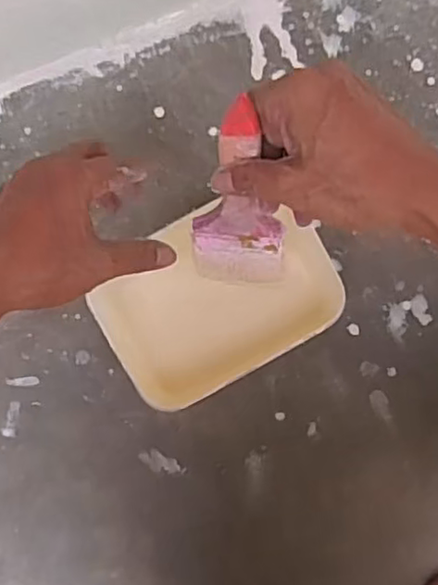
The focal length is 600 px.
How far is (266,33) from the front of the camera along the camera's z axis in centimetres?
60.4

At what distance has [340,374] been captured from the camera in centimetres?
57.2

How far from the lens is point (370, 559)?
55.3 centimetres

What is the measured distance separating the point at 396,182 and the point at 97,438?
1.247 ft

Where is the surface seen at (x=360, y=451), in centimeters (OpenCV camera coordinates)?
(14.0, 15.6, 56.3)

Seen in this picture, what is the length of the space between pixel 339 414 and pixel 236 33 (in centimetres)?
36.3

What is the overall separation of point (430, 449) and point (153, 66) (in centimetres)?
44.2

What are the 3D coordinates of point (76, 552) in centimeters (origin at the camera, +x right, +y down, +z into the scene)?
(-13.8, 25.1, 55.6)

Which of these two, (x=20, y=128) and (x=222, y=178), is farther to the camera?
(x=20, y=128)

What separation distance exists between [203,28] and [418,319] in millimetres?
331

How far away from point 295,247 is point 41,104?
0.260 m

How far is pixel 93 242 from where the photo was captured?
373mm

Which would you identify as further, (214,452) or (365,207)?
(214,452)

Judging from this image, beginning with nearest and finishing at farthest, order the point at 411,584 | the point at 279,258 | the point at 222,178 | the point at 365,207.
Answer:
the point at 365,207 → the point at 222,178 → the point at 279,258 → the point at 411,584

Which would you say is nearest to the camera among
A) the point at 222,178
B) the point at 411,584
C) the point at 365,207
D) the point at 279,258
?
the point at 365,207

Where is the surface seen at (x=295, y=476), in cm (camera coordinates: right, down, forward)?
(7.5, 18.0, 56.1)

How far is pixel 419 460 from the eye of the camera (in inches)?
22.16

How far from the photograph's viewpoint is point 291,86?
330 millimetres

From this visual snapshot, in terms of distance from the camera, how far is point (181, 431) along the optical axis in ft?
1.848

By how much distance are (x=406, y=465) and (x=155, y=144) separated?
389 millimetres

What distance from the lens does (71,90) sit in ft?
1.949

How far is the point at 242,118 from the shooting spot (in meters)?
0.348

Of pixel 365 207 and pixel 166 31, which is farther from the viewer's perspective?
pixel 166 31
